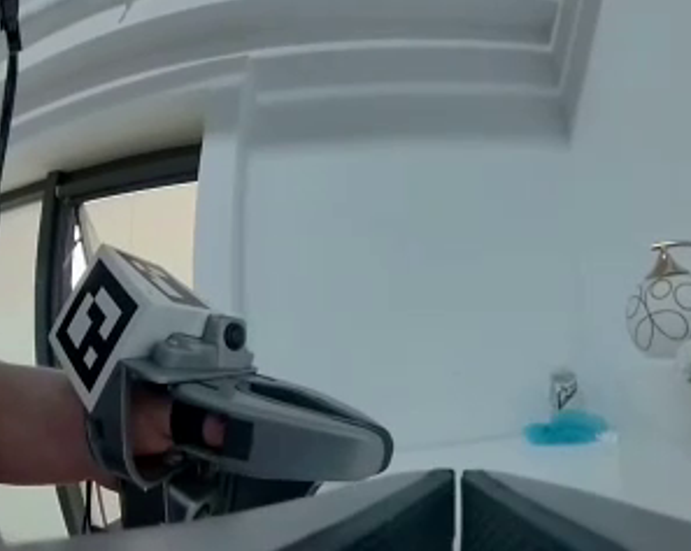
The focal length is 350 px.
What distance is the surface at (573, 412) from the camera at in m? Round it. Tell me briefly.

0.69 m.

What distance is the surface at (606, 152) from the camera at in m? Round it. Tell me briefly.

0.66 m.

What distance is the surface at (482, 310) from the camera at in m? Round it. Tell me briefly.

0.83 m.

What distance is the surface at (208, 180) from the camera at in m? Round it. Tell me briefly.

0.96 m.

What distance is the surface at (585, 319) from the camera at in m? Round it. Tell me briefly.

0.77 m.

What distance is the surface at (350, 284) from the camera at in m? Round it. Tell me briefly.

0.89 m.

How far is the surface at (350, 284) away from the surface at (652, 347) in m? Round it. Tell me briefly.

~0.68 m

